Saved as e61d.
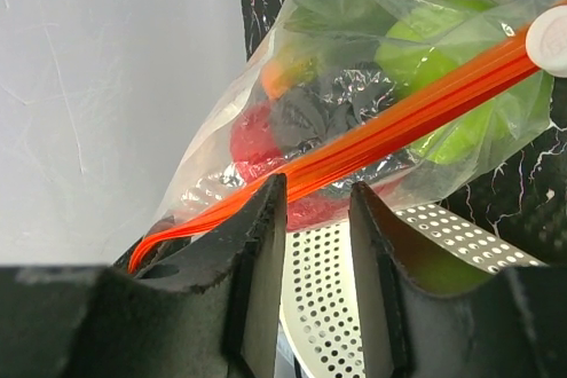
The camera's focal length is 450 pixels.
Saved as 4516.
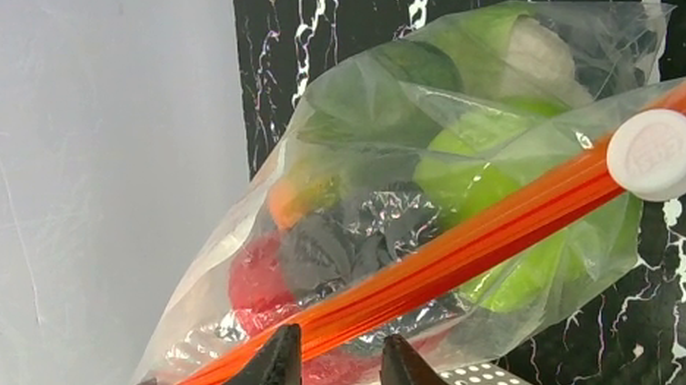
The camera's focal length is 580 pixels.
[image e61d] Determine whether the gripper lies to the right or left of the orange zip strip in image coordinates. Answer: left
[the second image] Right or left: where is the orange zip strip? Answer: right
